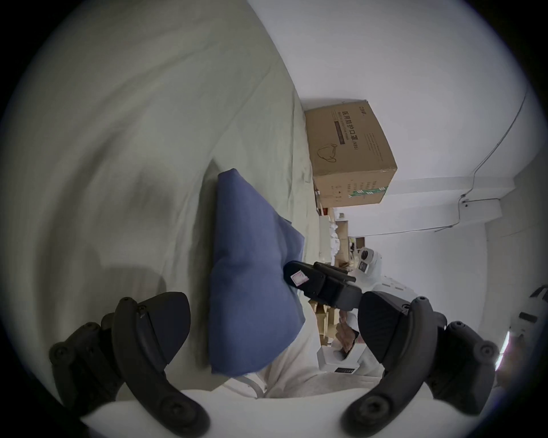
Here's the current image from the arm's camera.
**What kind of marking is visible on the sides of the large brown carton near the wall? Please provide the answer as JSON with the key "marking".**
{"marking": "printed dark text and graphics"}

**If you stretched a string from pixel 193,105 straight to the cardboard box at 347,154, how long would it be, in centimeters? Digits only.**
88.8

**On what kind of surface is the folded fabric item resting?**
The folded fabric item is resting on a pale, greenish sheet-like cloth surface.

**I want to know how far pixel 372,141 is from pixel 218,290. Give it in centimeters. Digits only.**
104.3

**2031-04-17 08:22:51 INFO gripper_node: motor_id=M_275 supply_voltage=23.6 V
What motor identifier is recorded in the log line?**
The motor identifier recorded in the log line is M_275.

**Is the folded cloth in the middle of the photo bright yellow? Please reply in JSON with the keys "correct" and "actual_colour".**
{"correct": false, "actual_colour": "blue"}

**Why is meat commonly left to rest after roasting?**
Meat is commonly left to rest so that it retains more of its juices when it is carved.

